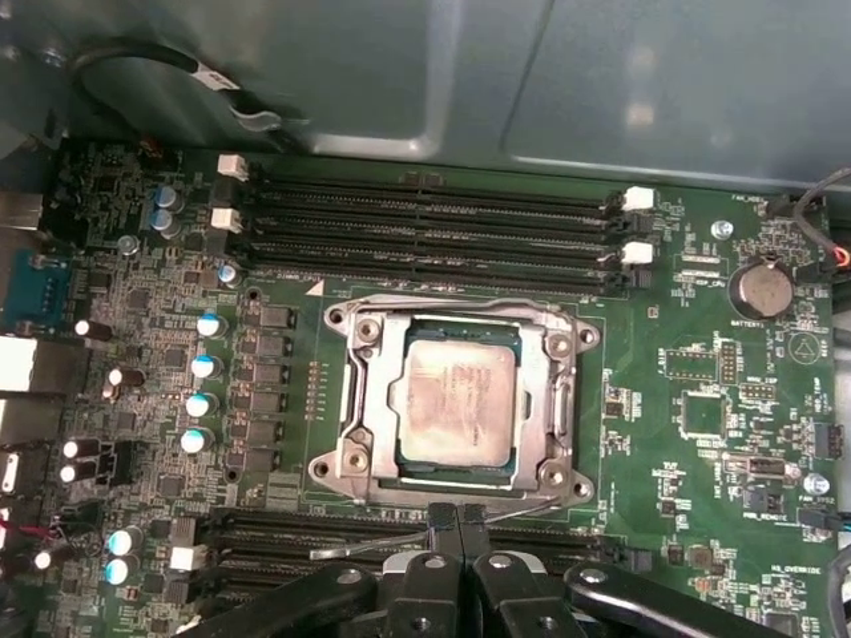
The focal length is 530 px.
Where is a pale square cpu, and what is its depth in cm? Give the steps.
Location: (455, 400)
Opposite edges: (453, 465), (463, 340)
Apparent size = √((463 − 453)² + (465 − 340)²) = 125 px
Real size ≈ 4.4 cm
Depth = focal length × real size ÷ apparent size = 530 × 4.4 ÷ 125 = 18.7 cm
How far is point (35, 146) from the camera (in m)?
0.173
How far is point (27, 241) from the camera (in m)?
0.189
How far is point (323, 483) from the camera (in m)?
0.187
